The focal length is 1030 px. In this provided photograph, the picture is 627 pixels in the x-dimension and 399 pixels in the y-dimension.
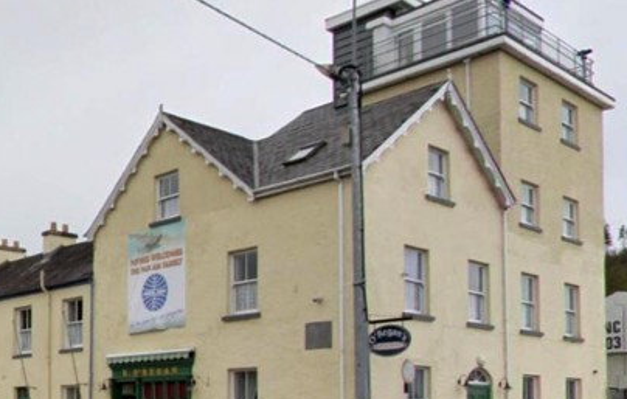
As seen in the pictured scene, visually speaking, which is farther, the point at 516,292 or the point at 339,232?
the point at 516,292

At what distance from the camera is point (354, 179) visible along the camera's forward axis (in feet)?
67.0

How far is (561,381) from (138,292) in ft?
39.7

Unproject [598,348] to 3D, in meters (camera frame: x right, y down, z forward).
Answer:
(8.55, 4.47, 30.76)

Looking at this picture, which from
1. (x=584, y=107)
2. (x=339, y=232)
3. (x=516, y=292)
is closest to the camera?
(x=339, y=232)

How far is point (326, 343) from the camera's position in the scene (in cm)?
2302

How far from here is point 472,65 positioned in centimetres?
2885

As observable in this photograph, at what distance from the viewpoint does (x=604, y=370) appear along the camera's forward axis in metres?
31.0

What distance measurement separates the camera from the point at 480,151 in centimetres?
2641

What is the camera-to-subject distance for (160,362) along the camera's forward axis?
1078 inches

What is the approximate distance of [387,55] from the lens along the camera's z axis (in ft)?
107

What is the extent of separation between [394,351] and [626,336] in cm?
1584

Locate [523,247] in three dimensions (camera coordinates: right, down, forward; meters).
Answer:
(5.73, 1.31, 27.95)

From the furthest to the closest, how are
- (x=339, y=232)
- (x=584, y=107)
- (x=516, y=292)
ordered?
(x=584, y=107) → (x=516, y=292) → (x=339, y=232)

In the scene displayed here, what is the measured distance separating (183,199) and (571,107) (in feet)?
40.9

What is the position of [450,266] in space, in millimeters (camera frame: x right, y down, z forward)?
(3365, 1634, 25150)

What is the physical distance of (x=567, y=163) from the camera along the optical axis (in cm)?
3067

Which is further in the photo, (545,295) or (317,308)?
(545,295)

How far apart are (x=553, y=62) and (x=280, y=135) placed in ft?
27.2

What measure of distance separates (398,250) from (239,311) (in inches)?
178

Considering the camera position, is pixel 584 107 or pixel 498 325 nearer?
pixel 498 325

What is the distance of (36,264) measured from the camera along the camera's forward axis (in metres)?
36.5

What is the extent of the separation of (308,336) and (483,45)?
9.99 metres
